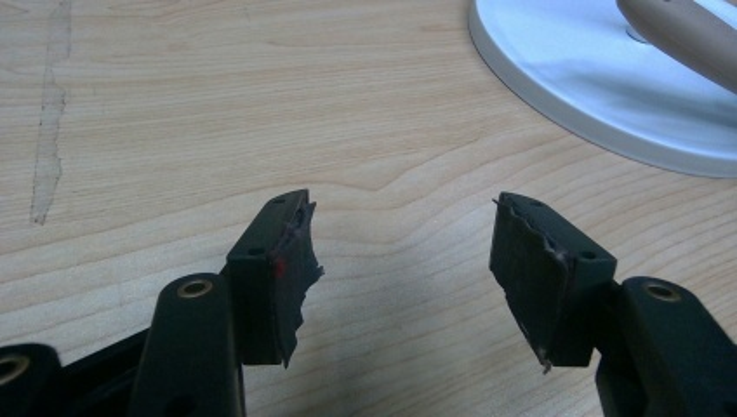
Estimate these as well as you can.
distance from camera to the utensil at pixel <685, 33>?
15.6 cm.
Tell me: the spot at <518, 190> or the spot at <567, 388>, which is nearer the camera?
The spot at <567, 388>.
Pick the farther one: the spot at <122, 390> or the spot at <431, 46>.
The spot at <431, 46>.
